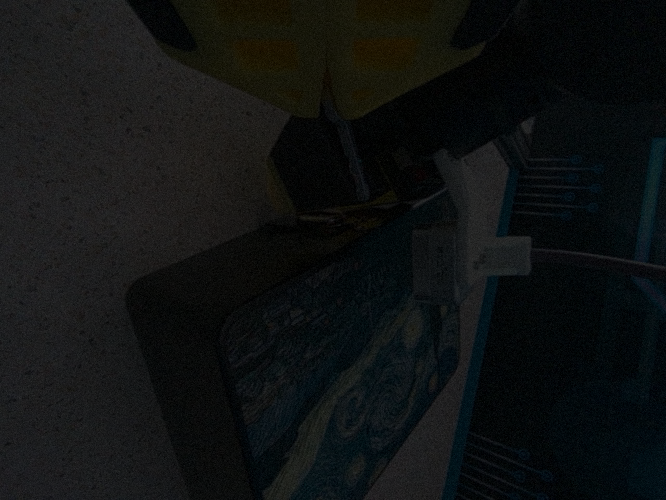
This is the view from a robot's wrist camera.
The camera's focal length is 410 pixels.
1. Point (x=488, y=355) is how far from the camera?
76.6 centimetres.
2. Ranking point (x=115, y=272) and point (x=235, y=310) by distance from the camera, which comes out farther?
Point (x=115, y=272).
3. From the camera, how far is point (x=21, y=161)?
17.3 centimetres.
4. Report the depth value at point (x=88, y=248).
19.8 centimetres.
